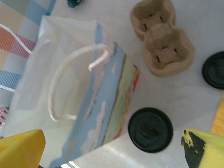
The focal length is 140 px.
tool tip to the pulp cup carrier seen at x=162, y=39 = 31.1 centimetres
